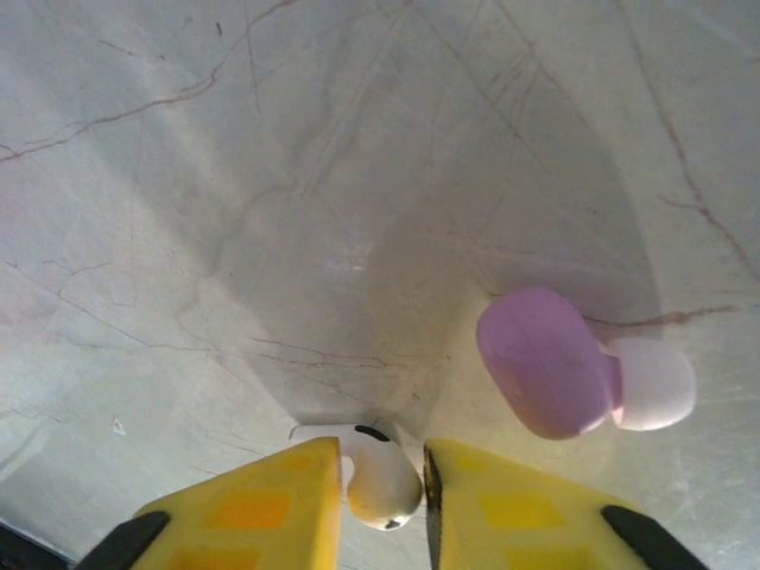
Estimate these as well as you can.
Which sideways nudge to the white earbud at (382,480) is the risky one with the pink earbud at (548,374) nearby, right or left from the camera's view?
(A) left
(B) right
B
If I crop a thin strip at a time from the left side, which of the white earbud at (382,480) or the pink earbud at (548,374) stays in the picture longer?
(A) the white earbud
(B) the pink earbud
B
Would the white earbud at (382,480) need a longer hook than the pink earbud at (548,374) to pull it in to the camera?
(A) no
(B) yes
B
